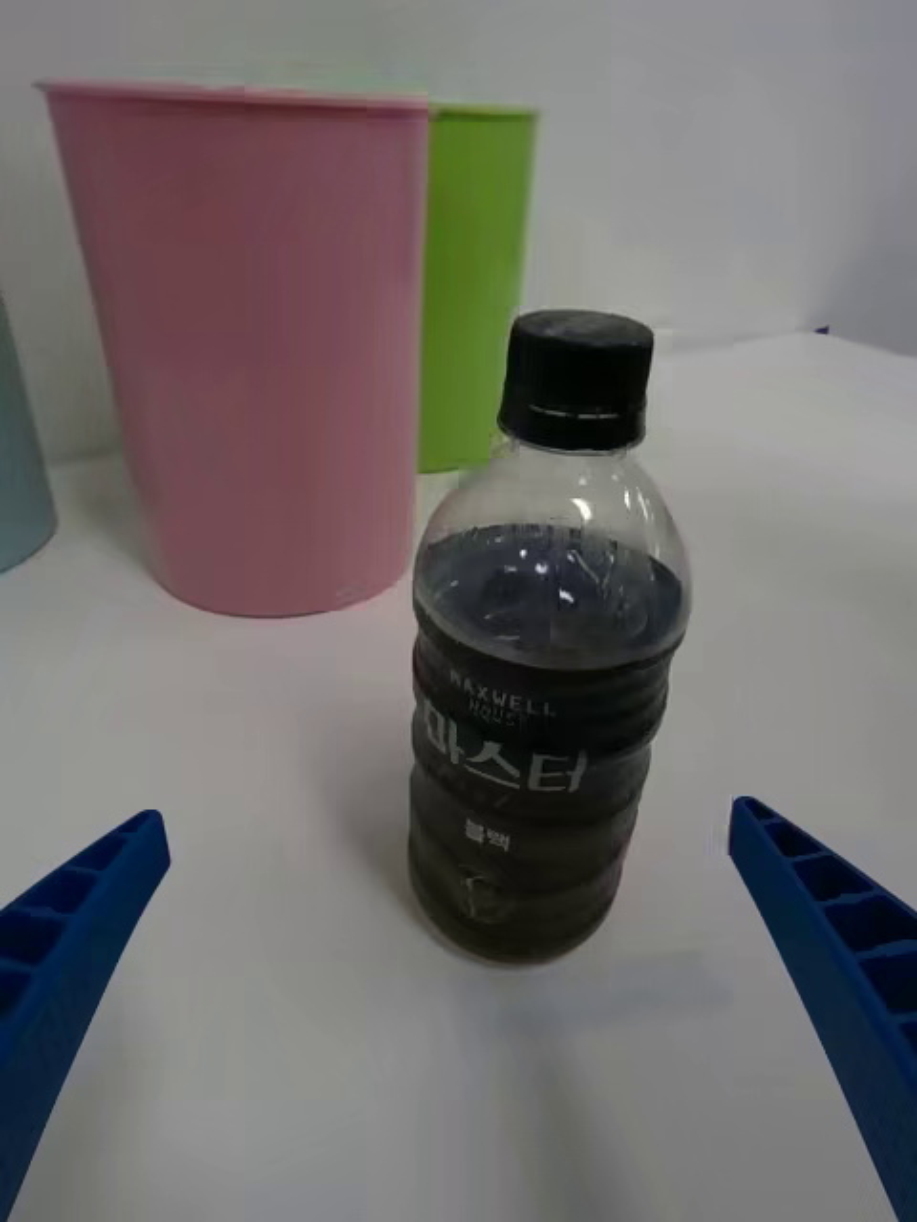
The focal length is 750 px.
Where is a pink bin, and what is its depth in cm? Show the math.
Position in the image: (258, 346)
Edges: (215, 612), (235, 90)
Apparent size = sqrt((235 - 215)^2 + (612 - 90)^2) = 522 px
True size: about 22.5 cm
Distance = focal length * true size / apparent size = 750 * 22.5 / 522 = 32.3 cm
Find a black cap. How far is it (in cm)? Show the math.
Position in the image: (577, 375)
Edges: (506, 373), (646, 389)
Apparent size = sqrt((646 - 506)^2 + (389 - 373)^2) = 141 px
True size: about 2.9 cm
Distance = focal length * true size / apparent size = 750 * 2.9 / 141 = 15.4 cm
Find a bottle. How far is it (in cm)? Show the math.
Position in the image: (545, 650)
Edges: (416, 634), (682, 639)
Apparent size = sqrt((682 - 416)^2 + (639 - 634)^2) = 266 px
True size: about 6.3 cm
Distance = focal length * true size / apparent size = 750 * 6.3 / 266 = 17.8 cm
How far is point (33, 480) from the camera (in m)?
0.42
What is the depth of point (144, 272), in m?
0.29
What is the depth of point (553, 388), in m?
0.15
